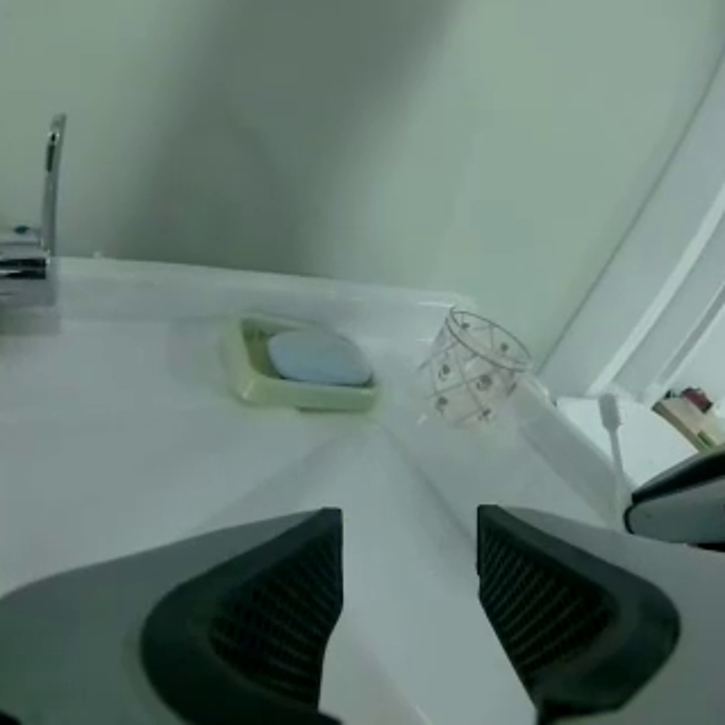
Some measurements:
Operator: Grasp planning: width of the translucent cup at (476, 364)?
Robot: About 8.3 cm across.
